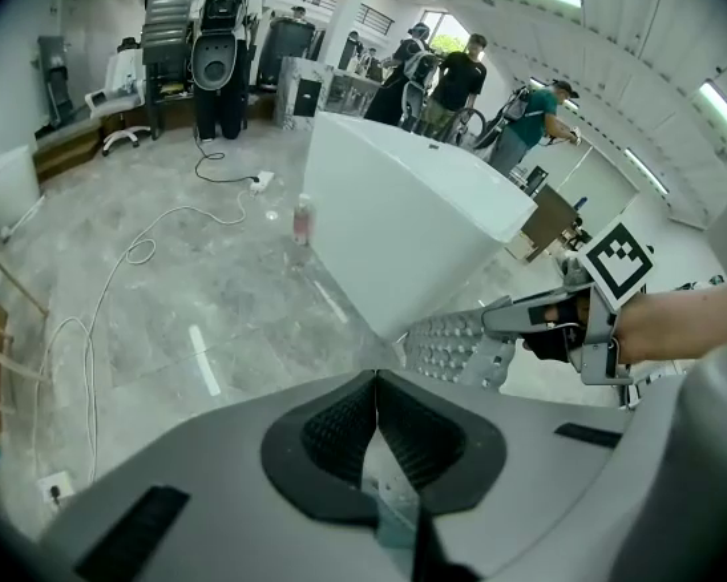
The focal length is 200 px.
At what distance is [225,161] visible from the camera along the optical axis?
115.0 cm

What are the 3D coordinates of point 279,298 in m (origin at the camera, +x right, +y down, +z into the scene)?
(-0.333, 0.031, 0.770)

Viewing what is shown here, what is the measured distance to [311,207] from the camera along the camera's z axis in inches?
31.97

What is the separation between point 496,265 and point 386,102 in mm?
2167

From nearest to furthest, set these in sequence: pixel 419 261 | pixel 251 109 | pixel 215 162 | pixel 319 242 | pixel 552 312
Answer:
1. pixel 552 312
2. pixel 419 261
3. pixel 319 242
4. pixel 215 162
5. pixel 251 109

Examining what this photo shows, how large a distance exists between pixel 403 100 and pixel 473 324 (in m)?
2.619

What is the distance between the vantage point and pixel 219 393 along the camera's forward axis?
52.2 cm

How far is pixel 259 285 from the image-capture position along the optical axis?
0.769 meters

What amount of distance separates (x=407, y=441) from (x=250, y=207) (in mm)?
1225

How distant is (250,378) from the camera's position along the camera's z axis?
0.583 m

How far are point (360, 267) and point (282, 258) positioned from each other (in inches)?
15.50

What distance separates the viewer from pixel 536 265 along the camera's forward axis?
6.552 ft

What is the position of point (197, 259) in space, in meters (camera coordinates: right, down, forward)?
(-0.713, -0.124, 0.719)

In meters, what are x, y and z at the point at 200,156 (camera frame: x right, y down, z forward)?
(-1.265, -1.005, 1.101)

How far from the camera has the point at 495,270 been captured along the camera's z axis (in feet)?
4.901

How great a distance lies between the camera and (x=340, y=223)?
71.5cm

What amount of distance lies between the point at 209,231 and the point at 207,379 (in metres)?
0.674

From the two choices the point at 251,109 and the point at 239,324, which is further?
the point at 251,109

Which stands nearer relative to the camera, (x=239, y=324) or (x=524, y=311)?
(x=524, y=311)

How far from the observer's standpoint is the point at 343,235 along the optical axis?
0.728 meters

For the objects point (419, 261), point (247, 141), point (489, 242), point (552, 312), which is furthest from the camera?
point (247, 141)

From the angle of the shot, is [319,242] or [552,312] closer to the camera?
[552,312]

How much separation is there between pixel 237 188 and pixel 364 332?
44.82 inches
